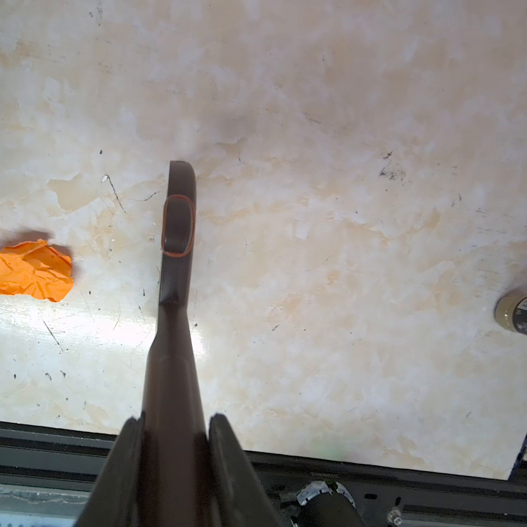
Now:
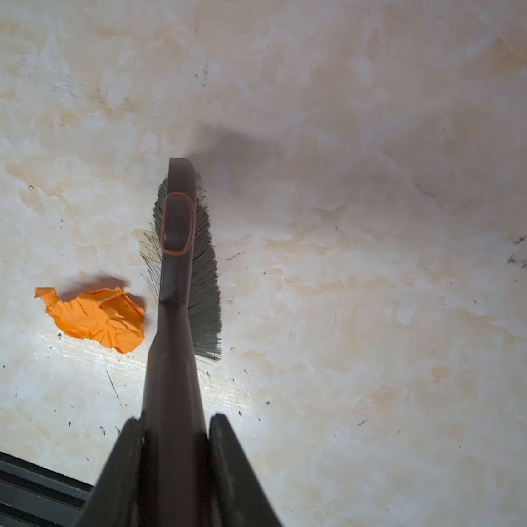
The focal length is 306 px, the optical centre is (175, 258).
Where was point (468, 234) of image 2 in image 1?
[348, 155]
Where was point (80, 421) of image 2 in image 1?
[25, 371]
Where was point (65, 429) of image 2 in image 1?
[11, 382]
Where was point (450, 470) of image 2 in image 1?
[344, 353]
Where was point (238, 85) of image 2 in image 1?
[133, 22]
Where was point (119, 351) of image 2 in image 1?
[52, 300]
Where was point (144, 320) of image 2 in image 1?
[72, 267]
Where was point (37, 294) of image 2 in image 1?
out of view
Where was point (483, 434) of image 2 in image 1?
[367, 320]
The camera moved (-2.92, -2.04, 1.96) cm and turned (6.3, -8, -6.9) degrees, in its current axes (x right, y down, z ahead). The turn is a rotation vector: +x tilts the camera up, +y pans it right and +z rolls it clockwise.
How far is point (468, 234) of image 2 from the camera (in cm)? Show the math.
Match in image 1: (348, 155)
Lens distortion: small, but non-square pixels can throw off triangulation
Depth by eye ~ 24.7 cm
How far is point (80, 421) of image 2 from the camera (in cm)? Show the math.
Match in image 1: (25, 371)
Lens distortion: small, but non-square pixels can throw off triangulation
Depth by eye ~ 28.0 cm
